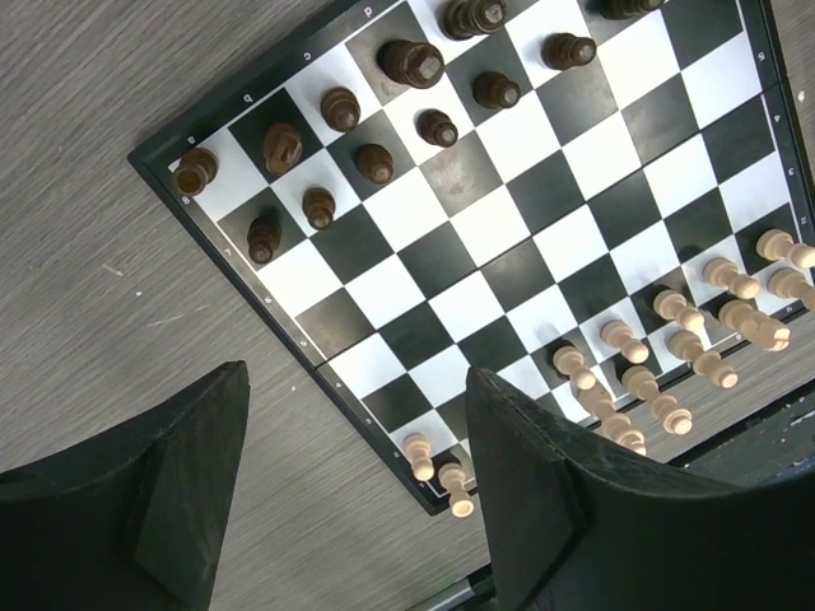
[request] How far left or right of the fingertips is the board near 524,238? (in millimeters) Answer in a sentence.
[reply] The arm's lateral step to align the jaws with the board near 524,238 is 86 millimeters to the right.
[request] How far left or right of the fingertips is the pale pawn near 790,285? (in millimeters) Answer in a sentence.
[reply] The arm's lateral step to align the jaws with the pale pawn near 790,285 is 239 millimeters to the right.
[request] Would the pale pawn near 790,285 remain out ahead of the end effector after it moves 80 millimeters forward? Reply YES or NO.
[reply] YES.
